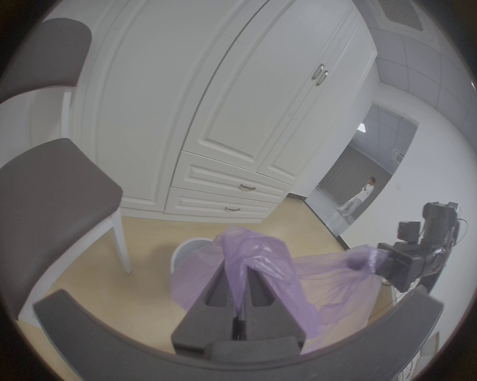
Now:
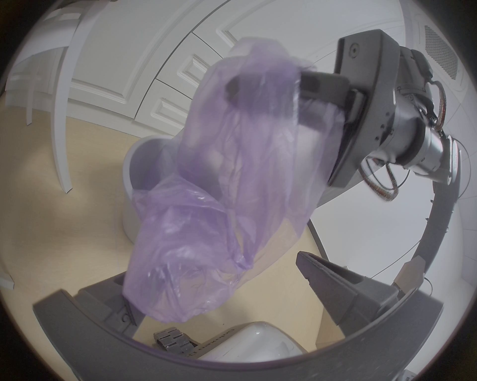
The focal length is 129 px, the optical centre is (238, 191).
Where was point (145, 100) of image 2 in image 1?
[169, 200]
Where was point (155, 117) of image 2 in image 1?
[179, 207]
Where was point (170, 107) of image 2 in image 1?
[188, 200]
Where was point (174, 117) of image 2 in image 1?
[193, 205]
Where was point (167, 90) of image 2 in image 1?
[181, 191]
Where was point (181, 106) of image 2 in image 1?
[195, 197]
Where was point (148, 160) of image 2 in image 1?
[182, 255]
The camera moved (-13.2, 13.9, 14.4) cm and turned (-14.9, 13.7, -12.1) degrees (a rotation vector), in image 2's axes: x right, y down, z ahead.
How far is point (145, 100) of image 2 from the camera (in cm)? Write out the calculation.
In image 1: (169, 200)
Lens distortion: too large to triangulate
Depth ≈ 33.4 cm
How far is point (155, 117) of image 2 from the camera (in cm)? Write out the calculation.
In image 1: (179, 207)
Lens distortion: too large to triangulate
Depth ≈ 40.8 cm
